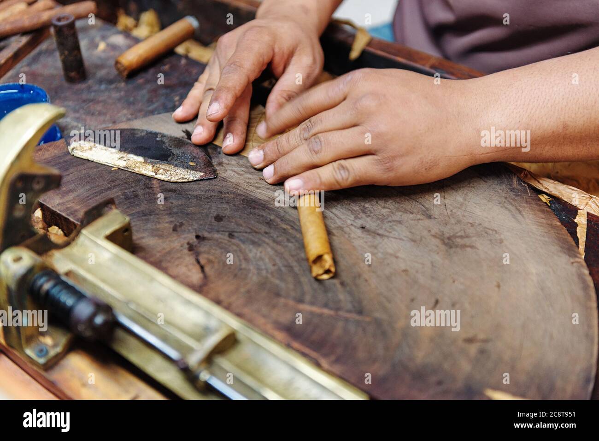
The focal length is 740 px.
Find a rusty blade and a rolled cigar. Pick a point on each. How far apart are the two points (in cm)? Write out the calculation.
Rusty blade: at (147, 154), depth: about 61.3 cm
Rolled cigar: at (315, 238), depth: about 52.9 cm
Difference across the image: about 15.4 cm
Depth difference = 61.3 - 52.9 = 8.4 cm
Distance = sqrt(difference across the image^2 + depth difference^2) = sqrt(15.4^2 + 8.4^2) = 17.5 cm
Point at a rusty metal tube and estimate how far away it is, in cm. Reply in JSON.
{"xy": [69, 48], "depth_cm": 71.4}
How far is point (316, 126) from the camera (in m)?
0.592
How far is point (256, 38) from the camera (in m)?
0.650
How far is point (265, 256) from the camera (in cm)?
53.6
